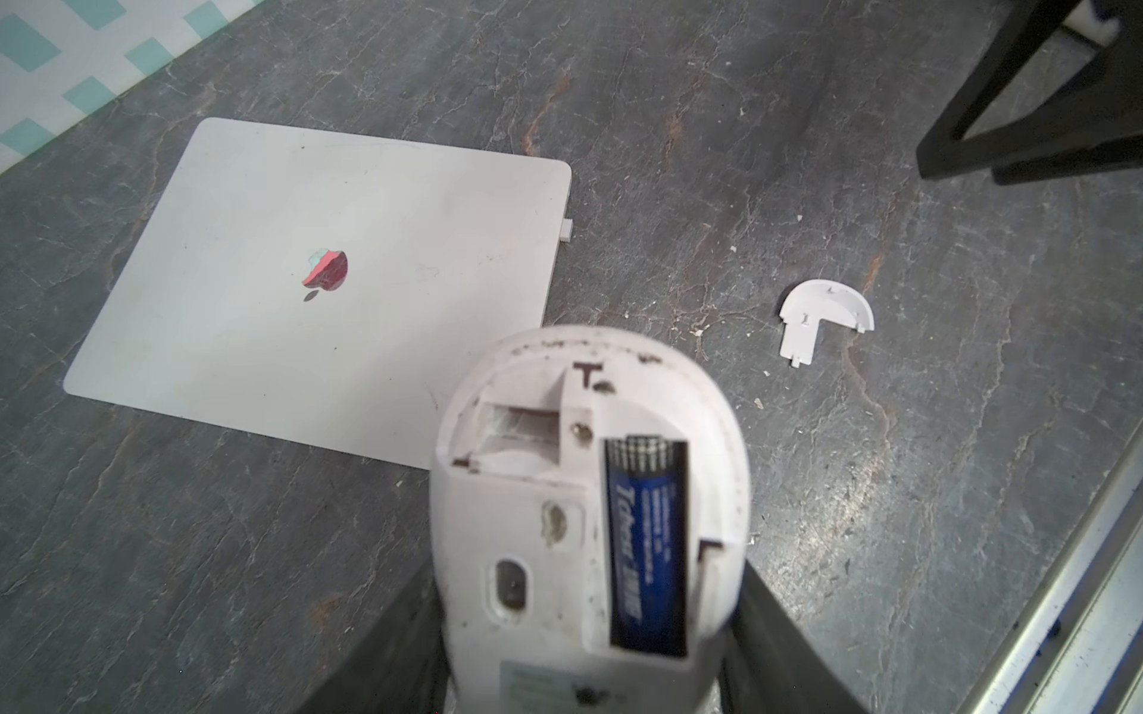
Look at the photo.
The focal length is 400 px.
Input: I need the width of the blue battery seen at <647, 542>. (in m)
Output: about 0.013 m
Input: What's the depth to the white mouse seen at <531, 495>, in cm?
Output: about 6.9 cm
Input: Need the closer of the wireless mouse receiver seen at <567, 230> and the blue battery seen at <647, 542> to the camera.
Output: the blue battery
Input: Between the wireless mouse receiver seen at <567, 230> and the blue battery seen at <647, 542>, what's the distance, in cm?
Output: about 23.7 cm
